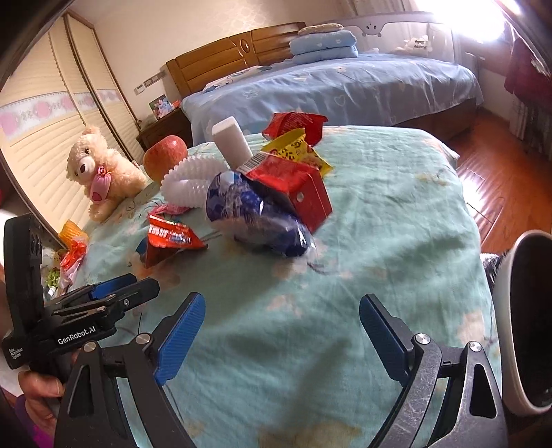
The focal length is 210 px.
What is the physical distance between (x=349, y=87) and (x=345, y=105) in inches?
2.59

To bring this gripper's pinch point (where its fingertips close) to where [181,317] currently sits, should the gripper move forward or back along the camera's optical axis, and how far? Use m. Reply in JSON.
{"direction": "back", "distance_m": 0.043}

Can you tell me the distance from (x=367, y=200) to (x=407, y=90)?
728mm

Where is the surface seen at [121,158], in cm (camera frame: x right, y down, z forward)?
(-36.4, -18.0, 36.2)

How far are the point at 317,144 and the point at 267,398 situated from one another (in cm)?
27.6

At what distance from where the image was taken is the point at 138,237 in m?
0.26

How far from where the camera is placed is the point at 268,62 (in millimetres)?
1851

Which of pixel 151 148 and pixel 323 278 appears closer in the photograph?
pixel 323 278

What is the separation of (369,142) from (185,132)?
6.880 ft

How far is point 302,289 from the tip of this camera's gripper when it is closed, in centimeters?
1.7

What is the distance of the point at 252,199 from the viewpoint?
151 millimetres

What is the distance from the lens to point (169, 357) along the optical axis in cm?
6.7

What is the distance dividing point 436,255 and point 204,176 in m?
0.23

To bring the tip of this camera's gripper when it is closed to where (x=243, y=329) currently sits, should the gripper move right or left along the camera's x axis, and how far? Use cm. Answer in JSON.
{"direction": "left", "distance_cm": 2.6}

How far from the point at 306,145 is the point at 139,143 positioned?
2.22 metres

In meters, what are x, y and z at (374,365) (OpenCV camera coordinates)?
(0.053, 0.073, 0.096)

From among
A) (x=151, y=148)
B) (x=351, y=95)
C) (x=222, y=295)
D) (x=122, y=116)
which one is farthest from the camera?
(x=122, y=116)

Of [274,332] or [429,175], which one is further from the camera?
[429,175]

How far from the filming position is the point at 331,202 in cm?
18.7

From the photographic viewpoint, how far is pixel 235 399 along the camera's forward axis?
10.1 cm

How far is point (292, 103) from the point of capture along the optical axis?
461mm

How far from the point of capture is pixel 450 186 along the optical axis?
151mm

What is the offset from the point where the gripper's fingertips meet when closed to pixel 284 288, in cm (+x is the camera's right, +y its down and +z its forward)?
(0.2, -0.1, 1.5)

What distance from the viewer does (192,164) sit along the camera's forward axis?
0.22 m

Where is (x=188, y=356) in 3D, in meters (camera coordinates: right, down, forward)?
(-0.067, 0.088, 0.128)

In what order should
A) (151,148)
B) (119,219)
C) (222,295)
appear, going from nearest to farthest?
(222,295)
(151,148)
(119,219)

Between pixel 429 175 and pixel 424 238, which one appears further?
pixel 429 175
